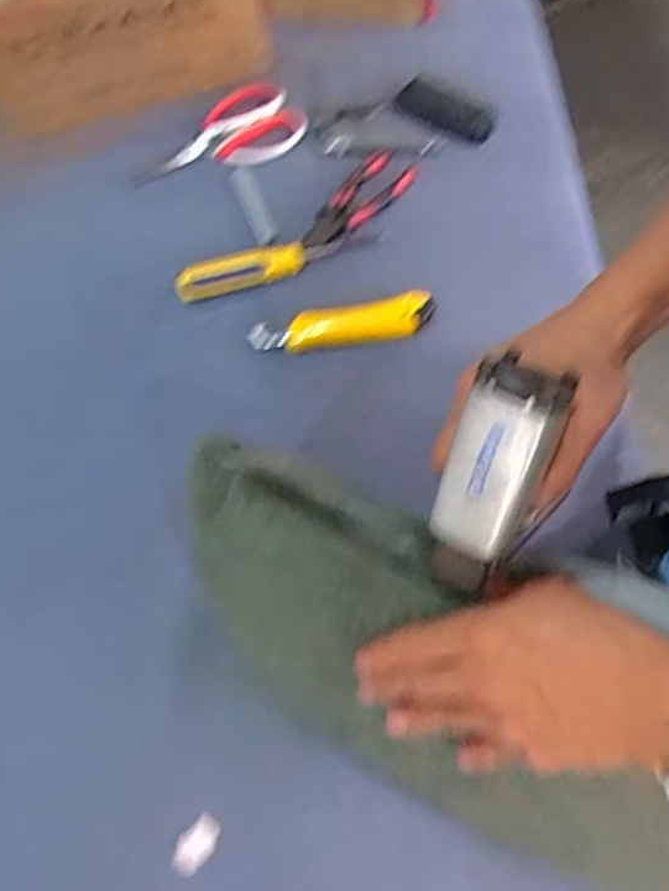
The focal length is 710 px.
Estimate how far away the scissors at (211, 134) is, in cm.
75.2
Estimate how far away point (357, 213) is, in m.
0.71
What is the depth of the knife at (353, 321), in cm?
66.0
